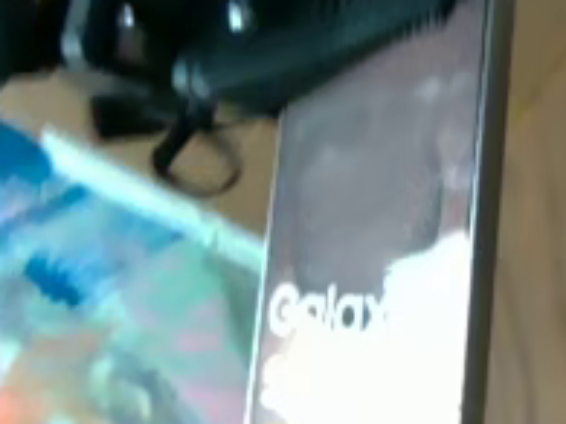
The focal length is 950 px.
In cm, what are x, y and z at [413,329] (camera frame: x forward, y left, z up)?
(20.4, -2.9, -2.6)

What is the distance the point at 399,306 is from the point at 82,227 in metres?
0.78

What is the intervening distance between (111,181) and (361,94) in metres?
0.72

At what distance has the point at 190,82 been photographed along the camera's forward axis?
255 mm

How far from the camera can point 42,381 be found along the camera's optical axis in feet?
3.54

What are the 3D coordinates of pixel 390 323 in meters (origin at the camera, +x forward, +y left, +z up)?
(0.210, -0.025, -0.025)

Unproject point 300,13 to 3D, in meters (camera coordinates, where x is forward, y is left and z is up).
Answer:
(0.237, -0.005, 0.049)

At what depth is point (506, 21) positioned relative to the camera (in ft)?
0.66

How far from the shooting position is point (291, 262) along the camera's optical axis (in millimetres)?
242

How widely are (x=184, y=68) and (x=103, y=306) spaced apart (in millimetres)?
780

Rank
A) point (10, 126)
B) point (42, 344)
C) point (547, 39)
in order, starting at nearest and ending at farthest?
1. point (547, 39)
2. point (10, 126)
3. point (42, 344)

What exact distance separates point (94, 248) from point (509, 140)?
16.80 inches

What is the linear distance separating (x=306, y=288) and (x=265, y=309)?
0.02 m

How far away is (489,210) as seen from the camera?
0.20 m

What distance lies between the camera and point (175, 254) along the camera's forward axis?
962mm

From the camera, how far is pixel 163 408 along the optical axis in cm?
107.2

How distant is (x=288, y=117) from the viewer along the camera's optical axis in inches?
9.98

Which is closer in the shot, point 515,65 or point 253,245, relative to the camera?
point 515,65

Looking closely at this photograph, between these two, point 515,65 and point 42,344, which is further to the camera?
point 42,344

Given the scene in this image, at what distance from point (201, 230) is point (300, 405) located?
715 millimetres

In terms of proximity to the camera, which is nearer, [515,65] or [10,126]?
[515,65]

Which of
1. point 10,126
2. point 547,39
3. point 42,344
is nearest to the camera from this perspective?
point 547,39

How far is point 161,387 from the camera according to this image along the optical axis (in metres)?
1.06
